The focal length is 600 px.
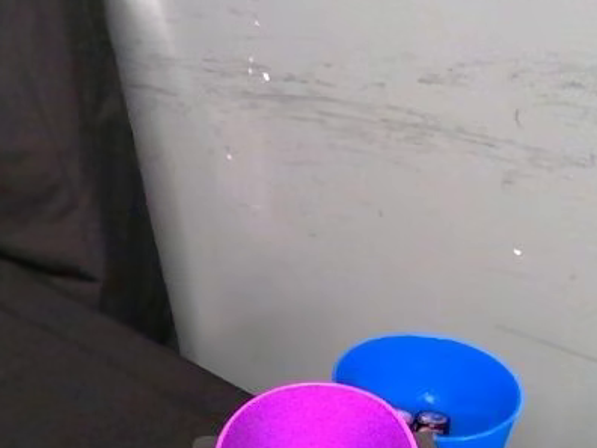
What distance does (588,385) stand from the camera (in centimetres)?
56.8

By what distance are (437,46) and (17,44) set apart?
440mm

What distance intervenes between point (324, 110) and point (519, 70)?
0.220m

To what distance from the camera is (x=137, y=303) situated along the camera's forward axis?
2.709 ft

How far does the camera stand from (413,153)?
0.610m

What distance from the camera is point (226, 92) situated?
767 mm

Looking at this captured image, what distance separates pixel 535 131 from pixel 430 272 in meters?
0.192

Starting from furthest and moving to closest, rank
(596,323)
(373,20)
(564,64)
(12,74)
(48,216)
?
(48,216) > (12,74) > (373,20) > (596,323) > (564,64)

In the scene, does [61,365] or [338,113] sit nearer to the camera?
[61,365]

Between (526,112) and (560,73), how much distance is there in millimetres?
41

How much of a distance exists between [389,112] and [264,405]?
0.491 meters

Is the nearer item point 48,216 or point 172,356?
point 172,356

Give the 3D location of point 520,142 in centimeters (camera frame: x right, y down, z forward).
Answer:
(19.3, -7.0, 53.2)

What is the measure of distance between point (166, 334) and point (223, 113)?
35.9 centimetres

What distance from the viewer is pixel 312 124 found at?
2.255 ft

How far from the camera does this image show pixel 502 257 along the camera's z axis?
1.909ft

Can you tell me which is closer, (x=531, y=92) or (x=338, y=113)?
(x=531, y=92)

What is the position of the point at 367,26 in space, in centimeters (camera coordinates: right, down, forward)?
(6.6, -19.2, 59.6)

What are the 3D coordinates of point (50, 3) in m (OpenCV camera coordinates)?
(-0.275, -0.244, 0.661)

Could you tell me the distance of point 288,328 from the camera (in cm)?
85.8

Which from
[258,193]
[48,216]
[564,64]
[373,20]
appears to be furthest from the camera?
[258,193]

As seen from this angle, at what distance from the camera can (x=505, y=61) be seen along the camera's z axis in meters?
0.517

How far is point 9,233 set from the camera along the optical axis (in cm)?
71.4
